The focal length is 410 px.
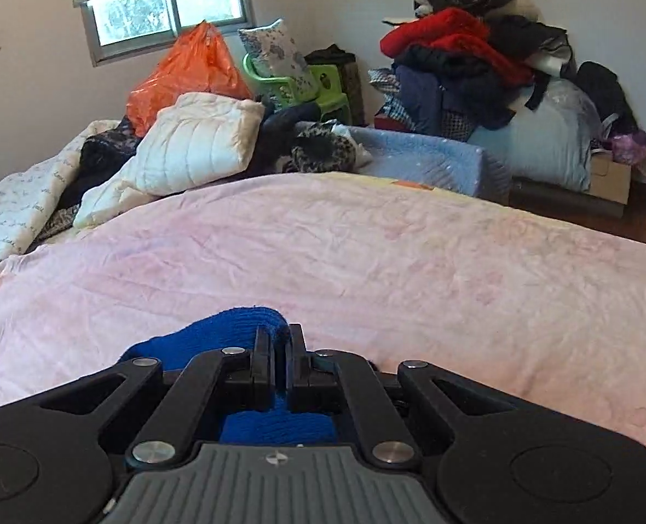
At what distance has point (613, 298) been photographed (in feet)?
1.37

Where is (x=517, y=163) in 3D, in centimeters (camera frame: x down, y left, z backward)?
(-41.1, -85.7, -160.8)

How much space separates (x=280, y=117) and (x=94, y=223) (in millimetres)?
640

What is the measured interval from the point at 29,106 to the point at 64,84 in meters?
0.22

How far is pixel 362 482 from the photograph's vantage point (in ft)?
0.17

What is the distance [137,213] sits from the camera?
78.6 centimetres

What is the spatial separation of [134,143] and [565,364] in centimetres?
108.8

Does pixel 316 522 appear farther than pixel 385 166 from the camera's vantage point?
No

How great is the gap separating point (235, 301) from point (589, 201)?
5.523 ft

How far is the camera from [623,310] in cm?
39.7

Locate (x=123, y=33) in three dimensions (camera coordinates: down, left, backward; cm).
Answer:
(-127.4, 108.0, -181.6)

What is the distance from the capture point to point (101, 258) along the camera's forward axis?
632 millimetres

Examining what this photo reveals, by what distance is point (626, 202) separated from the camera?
1.46m

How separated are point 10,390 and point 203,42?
1181 mm

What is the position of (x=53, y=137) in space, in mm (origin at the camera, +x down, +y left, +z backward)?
(-645, 1395, -1724)

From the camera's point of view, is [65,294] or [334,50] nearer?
[65,294]

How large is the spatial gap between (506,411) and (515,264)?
1.614 ft

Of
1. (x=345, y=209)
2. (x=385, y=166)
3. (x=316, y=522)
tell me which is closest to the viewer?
(x=316, y=522)

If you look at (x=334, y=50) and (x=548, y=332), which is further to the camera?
(x=334, y=50)

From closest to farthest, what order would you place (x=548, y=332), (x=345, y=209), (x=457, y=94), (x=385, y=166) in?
1. (x=548, y=332)
2. (x=345, y=209)
3. (x=385, y=166)
4. (x=457, y=94)

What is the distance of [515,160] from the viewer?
1603 mm

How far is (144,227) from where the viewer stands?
0.72 m

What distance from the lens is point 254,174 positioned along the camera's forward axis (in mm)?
891
